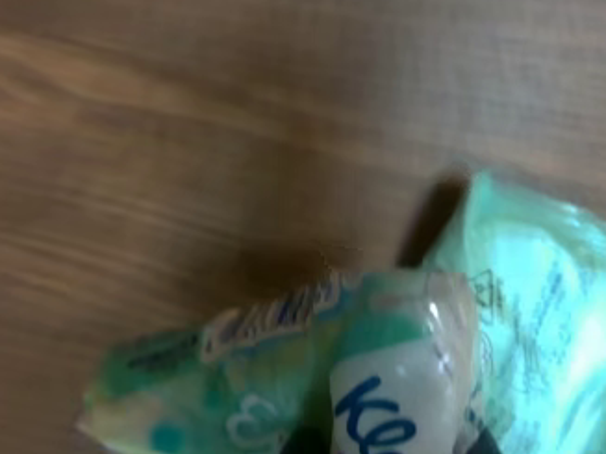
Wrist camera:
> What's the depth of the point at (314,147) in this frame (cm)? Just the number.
16.0
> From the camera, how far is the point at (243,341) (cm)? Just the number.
9.6
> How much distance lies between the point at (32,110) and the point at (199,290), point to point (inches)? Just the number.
2.5
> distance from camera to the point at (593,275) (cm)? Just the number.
13.5
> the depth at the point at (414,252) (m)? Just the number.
0.161
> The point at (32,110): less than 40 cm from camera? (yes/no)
yes
